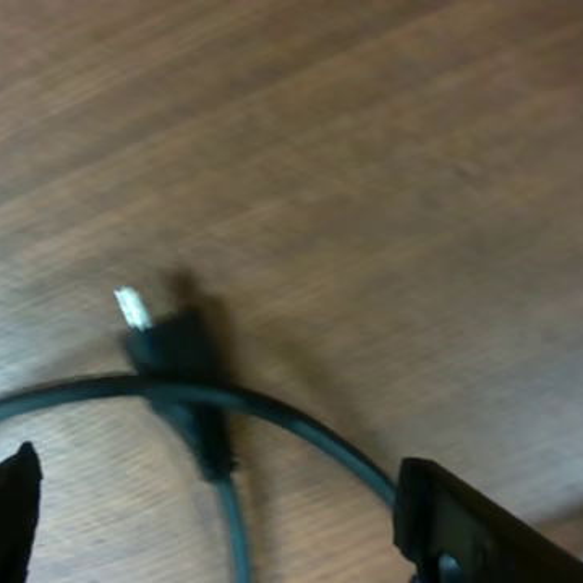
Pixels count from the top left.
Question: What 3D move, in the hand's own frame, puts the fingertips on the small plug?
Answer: Left by 0.014 m, up by 0.000 m, forward by 0.048 m

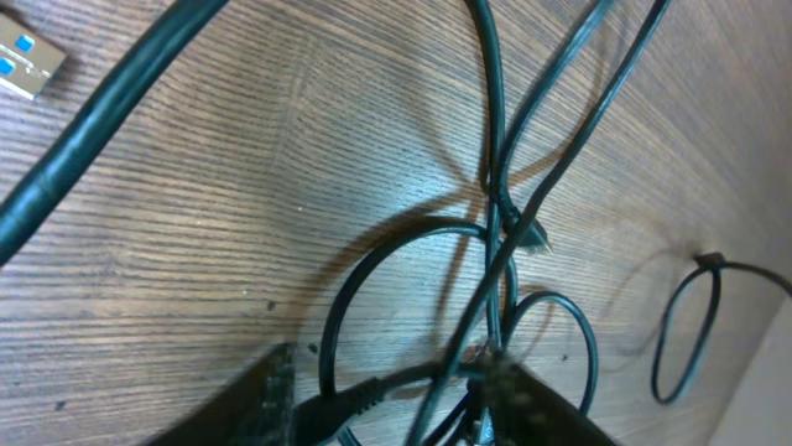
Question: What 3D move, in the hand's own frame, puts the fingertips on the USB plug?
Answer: Left by 0.079 m, up by 0.066 m, forward by 0.023 m

